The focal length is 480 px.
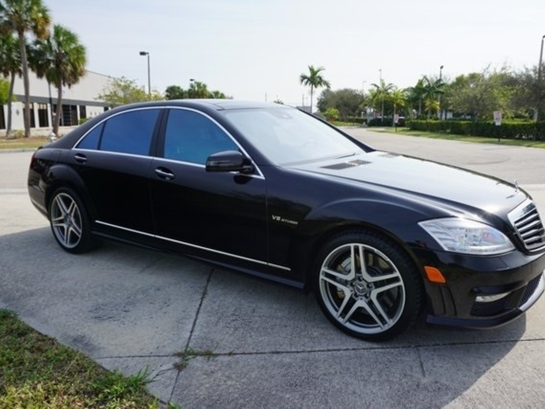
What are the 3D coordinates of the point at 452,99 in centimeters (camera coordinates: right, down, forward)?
(1770, -1033, 4695)

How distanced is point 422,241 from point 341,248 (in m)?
0.55

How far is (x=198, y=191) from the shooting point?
3872 millimetres

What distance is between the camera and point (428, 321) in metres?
2.97

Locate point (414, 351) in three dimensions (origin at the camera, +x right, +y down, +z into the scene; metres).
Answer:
(0.93, 0.96, 3.11)

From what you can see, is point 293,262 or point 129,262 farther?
point 129,262

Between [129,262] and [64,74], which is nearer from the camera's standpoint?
[129,262]

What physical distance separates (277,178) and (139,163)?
1515 millimetres

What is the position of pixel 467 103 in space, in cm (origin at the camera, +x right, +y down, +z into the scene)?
(1775, -921, 4335)

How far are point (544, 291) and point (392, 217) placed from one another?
1686 millimetres

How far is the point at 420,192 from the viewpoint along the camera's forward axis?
125 inches

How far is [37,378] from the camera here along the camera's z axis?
2.75 metres

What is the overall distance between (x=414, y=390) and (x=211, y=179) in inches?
83.0

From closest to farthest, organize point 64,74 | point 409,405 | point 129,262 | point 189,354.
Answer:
point 409,405 → point 189,354 → point 129,262 → point 64,74

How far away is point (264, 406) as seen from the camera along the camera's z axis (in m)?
2.57

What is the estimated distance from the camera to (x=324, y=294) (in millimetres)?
3353

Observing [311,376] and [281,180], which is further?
[281,180]

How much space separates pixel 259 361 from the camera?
3.02 m

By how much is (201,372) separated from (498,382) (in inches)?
68.7

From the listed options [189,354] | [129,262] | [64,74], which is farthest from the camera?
[64,74]

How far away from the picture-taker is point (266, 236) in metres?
3.54

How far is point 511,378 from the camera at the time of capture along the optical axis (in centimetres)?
281

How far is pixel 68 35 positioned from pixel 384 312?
35.6 meters
